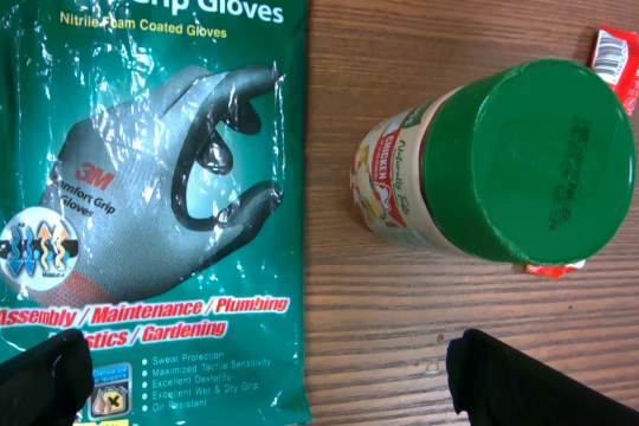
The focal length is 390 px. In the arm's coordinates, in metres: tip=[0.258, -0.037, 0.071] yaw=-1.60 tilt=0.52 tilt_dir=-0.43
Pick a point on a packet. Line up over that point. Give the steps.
Packet: at (141, 92)
Where the gripper would land: (235, 294)
Offset right in the image ≈ -0.039 m
Offset up in the image ≈ 0.083 m
Image right, in the arm's axes = (cos(yaw), sin(yaw)) = (cos(-1.60), sin(-1.60)) = (-0.029, -1.000)
Image up, in the arm's axes = (-sin(yaw), cos(yaw)) = (1.000, -0.029)
Move = offset right × image right + offset up × image up = -0.039 × (-0.029, -1.000) + 0.083 × (1.000, -0.029) = (0.084, 0.037) m
Target = tip + move = (0.258, -0.037) + (0.084, 0.037) = (0.342, 0.000) m
Length of the move = √(0.084² + 0.037²) = 0.092 m
Lined up before the move (within 0.02 m)? 0.092 ≥ 0.02, so no
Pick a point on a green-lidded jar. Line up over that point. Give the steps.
Green-lidded jar: at (494, 170)
Where the gripper would land: (235, 294)
Offset right in the image ≈ 0.070 m
Offset up in the image ≈ 0.048 m
Image right, in the arm's axes = (cos(yaw), sin(yaw)) = (cos(-1.60), sin(-1.60)) = (-0.029, -1.000)
Image up, in the arm's axes = (-sin(yaw), cos(yaw)) = (1.000, -0.029)
Move = offset right × image right + offset up × image up = 0.070 × (-0.029, -1.000) + 0.048 × (1.000, -0.029) = (0.046, -0.071) m
Target = tip + move = (0.258, -0.037) + (0.046, -0.071) = (0.304, -0.108) m
Length of the move = √(0.046² + (-0.071)²) = 0.085 m
Lined up before the move (within 0.02 m)? 0.085 ≥ 0.02, so no
